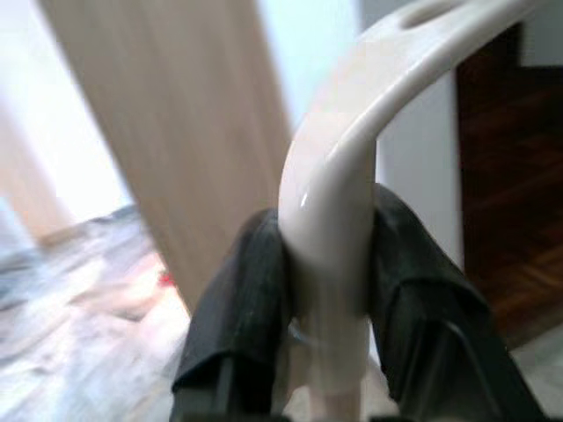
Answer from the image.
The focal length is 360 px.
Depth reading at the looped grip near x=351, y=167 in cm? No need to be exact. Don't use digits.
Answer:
Six centimetres
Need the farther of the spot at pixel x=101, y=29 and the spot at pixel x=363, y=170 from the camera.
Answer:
The spot at pixel x=101, y=29
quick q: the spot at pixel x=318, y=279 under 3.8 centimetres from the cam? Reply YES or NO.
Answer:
NO
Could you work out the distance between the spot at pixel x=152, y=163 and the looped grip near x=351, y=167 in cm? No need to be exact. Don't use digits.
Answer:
Eighty-seven centimetres
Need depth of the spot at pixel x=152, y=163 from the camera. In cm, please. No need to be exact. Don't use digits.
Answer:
Eighty-six centimetres
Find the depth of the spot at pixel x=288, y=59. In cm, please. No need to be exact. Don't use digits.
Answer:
Seventy-four centimetres
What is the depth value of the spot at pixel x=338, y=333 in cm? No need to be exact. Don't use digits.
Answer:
Eight centimetres
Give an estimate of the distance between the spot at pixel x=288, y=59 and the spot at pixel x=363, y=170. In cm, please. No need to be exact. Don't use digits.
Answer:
Seventy-four centimetres
